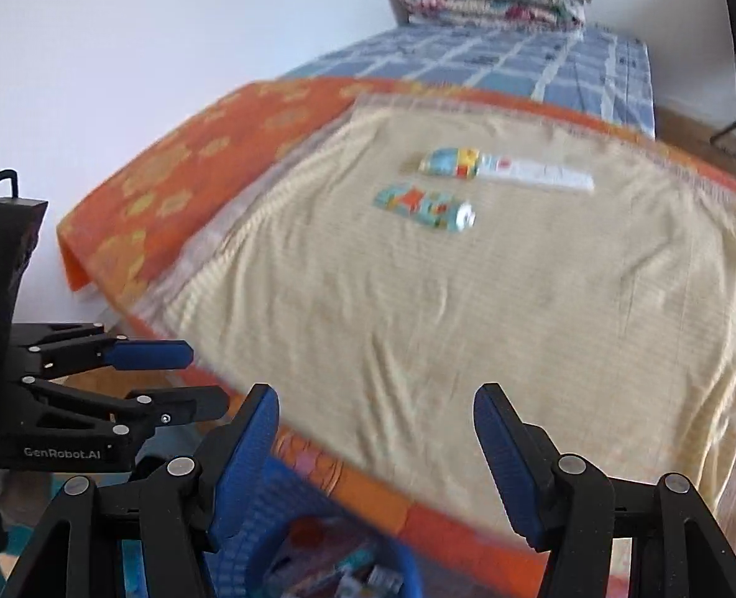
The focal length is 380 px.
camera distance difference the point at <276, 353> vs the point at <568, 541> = 25 cm.
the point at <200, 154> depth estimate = 63 cm.
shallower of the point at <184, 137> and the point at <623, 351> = The point at <623, 351>.
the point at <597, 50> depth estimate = 88 cm.
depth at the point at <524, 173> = 38 cm.
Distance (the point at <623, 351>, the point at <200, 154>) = 71 cm.
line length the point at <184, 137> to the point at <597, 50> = 125 cm.
